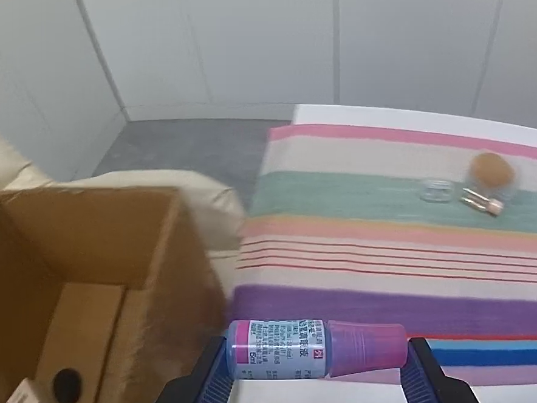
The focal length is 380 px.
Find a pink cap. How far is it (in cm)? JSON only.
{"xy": [359, 347], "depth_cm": 11.2}
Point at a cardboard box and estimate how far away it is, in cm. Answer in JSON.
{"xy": [102, 284], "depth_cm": 49.9}
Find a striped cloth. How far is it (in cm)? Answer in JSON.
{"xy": [521, 295], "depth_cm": 43.4}
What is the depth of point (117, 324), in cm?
47.0
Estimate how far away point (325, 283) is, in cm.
45.7
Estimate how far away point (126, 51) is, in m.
1.10
